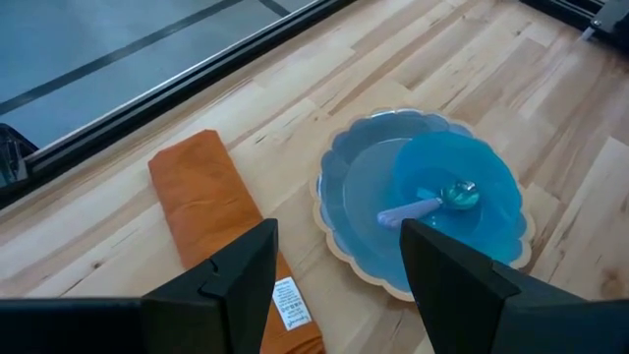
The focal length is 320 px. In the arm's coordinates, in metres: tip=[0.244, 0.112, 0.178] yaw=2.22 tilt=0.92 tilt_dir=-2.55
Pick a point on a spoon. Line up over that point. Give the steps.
Spoon: at (459, 197)
Spot straight below the gripper: (316, 319)
Gap right in the picture: about 0.146 m
Gap up in the picture: about 0.116 m
Picture right, in the arm's axes = (cos(yaw), sin(yaw)) = (cos(2.22), sin(2.22)) = (-0.605, 0.797)
Picture up, in the arm's axes = (-sin(yaw), cos(yaw)) = (-0.797, -0.605)
Move = gap right * picture right + gap up * picture up = 0.146 * (-0.605, 0.797) + 0.116 * (-0.797, -0.605) = (-0.181, 0.046) m
Target = tip + move = (0.244, 0.112) + (-0.181, 0.046) = (0.063, 0.158) m
Length of the move = sqrt((-0.181)^2 + 0.046^2) = 0.187 m
Lined up to begin with (within 0.02 m)? 0.187 >= 0.02, so no
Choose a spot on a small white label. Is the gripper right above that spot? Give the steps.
Small white label: at (287, 296)
Spot straight below the gripper: (316, 319)
Gap right in the picture: about -0.024 m
Gap up in the picture: about 0.017 m
Picture right, in the arm's axes = (cos(yaw), sin(yaw)) = (cos(2.22), sin(2.22)) = (-0.605, 0.797)
Picture up, in the arm's axes = (-sin(yaw), cos(yaw)) = (-0.797, -0.605)
Move = gap right * picture right + gap up * picture up = -0.024 * (-0.605, 0.797) + 0.017 * (-0.797, -0.605) = (0.001, -0.029) m
Target = tip + move = (0.244, 0.112) + (0.001, -0.029) = (0.245, 0.083) m
Length of the move = sqrt(0.001^2 + (-0.029)^2) = 0.029 m
Lined up (within 0.02 m)? 0.029 >= 0.02, so no
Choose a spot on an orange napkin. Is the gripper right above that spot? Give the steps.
Orange napkin: at (210, 209)
Spot straight below the gripper: (316, 319)
Gap right in the picture: about -0.098 m
Gap up in the picture: about 0.092 m
Picture right, in the arm's axes = (cos(yaw), sin(yaw)) = (cos(2.22), sin(2.22)) = (-0.605, 0.797)
Picture up, in the arm's axes = (-sin(yaw), cos(yaw)) = (-0.797, -0.605)
Move = gap right * picture right + gap up * picture up = -0.098 * (-0.605, 0.797) + 0.092 * (-0.797, -0.605) = (-0.014, -0.134) m
Target = tip + move = (0.244, 0.112) + (-0.014, -0.134) = (0.230, -0.022) m
Length of the move = sqrt((-0.014)^2 + (-0.134)^2) = 0.135 m
Lined up (within 0.02 m)? 0.135 >= 0.02, so no
